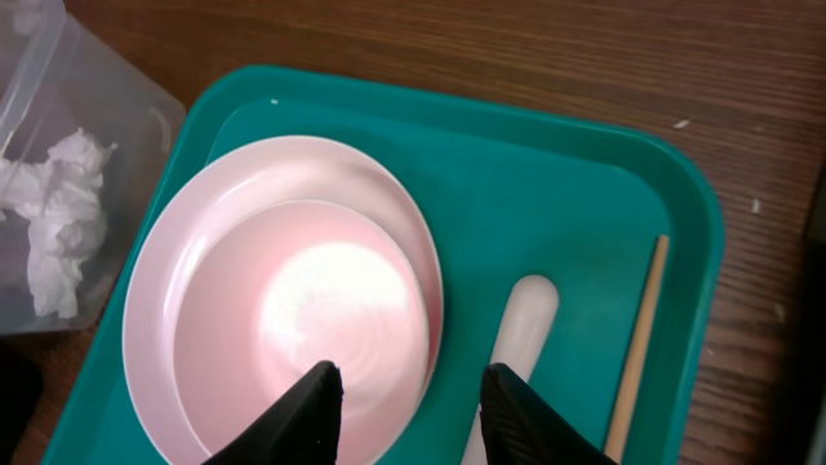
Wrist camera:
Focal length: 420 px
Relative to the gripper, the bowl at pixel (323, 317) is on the left.
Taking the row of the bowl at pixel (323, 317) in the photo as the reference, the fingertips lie below it.
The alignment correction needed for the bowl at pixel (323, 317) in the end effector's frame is 4.6cm to the left and 6.3cm down.
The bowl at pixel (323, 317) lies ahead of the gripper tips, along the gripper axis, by 11.1cm.
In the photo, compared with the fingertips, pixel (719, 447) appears lower.
